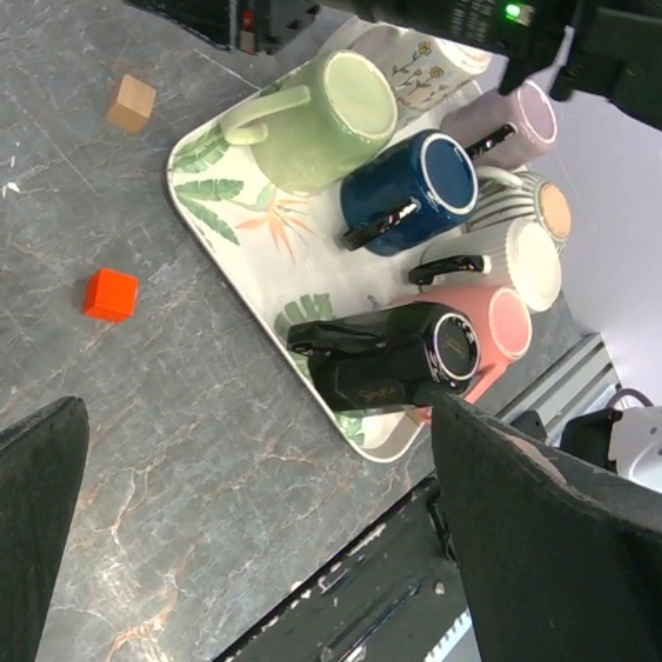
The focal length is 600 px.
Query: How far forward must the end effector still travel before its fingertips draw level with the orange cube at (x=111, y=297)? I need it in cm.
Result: 17.3cm.
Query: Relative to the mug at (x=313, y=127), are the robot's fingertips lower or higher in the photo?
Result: Lower.
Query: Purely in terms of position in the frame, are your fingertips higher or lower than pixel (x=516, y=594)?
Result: Higher.
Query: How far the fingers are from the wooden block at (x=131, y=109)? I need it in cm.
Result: 32.3cm.
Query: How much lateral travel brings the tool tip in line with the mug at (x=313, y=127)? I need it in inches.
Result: 1.6in to the right.
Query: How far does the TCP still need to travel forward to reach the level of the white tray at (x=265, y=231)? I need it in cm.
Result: 28.6cm.
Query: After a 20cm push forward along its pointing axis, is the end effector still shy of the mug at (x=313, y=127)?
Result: Yes.
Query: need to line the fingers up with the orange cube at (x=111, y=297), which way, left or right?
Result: Left.
